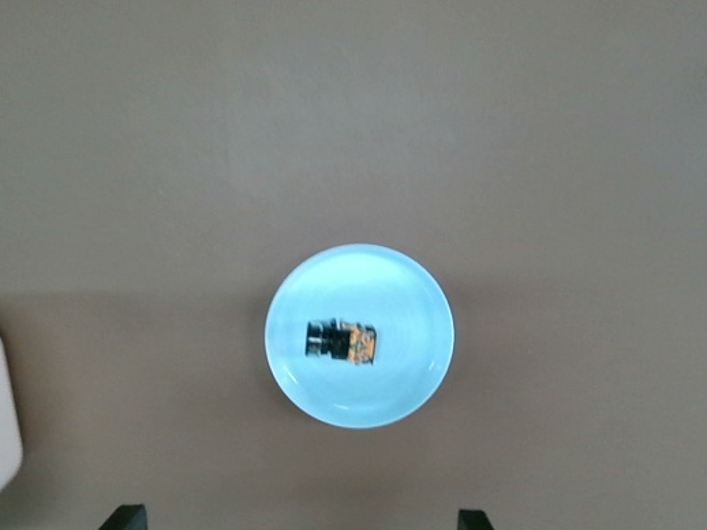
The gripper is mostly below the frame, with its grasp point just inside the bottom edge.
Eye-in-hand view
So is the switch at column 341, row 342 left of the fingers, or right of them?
right
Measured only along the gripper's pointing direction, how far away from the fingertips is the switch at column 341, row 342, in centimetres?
34.1
